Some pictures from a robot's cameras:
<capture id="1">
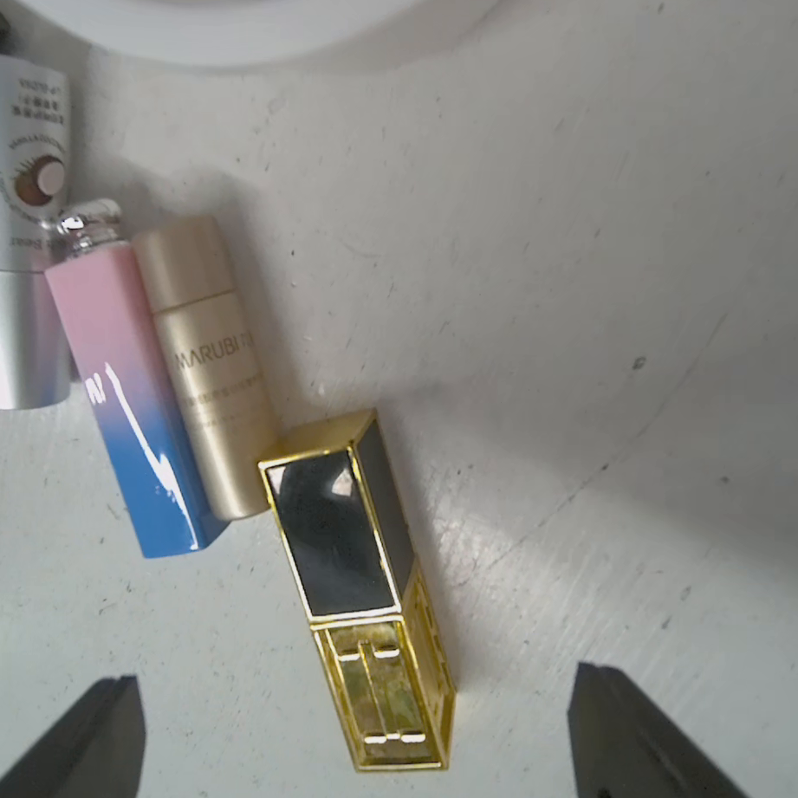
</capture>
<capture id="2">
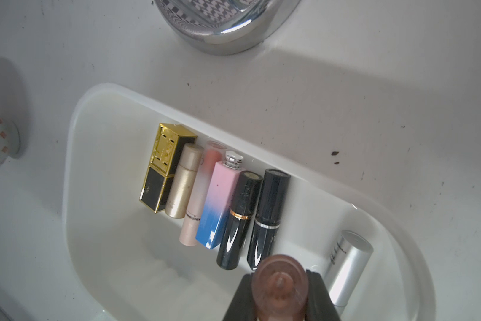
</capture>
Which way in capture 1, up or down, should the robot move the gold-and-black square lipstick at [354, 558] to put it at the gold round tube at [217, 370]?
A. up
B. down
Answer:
A.
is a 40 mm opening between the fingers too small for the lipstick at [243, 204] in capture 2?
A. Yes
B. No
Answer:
B.
